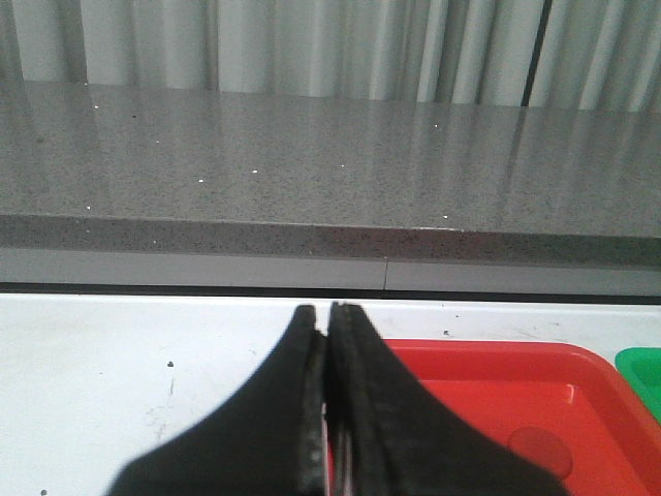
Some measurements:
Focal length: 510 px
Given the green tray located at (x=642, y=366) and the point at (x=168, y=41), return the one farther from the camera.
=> The point at (x=168, y=41) is the farther one.
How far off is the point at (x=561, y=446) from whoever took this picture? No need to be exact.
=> It's roughly 13 in from the lens.
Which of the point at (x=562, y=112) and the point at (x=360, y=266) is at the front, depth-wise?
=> It's the point at (x=360, y=266).
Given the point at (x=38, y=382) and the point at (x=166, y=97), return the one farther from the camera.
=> I think the point at (x=166, y=97).
